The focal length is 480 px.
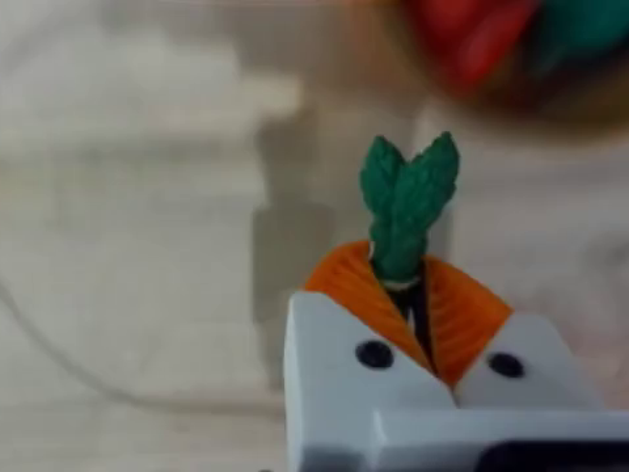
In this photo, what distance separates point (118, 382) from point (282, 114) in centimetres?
18.8

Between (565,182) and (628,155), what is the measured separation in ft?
0.114

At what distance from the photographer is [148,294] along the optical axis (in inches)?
10.78

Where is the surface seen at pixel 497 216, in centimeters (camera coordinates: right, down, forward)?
(10.3, -1.1, 28.2)

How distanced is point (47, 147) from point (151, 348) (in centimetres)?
12.9

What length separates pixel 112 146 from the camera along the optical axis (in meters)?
0.250

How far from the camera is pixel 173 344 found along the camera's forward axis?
282 millimetres

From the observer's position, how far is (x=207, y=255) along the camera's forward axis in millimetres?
271

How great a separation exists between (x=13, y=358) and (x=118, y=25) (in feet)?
0.668

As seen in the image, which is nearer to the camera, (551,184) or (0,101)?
(0,101)

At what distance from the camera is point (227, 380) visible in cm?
29.0

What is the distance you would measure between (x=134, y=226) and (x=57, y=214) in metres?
0.044

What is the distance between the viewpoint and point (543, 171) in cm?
27.6

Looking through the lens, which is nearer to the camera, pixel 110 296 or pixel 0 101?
pixel 0 101

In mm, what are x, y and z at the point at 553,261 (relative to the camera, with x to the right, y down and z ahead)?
(138, 15, 292)

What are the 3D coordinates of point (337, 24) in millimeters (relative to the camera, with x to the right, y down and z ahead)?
(11, -106, 241)

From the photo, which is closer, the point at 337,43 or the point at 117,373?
the point at 337,43

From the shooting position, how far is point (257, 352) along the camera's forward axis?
0.288 metres

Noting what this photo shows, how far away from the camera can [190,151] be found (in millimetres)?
254

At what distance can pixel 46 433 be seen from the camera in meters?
0.285

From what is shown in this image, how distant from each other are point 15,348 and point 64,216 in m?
0.090
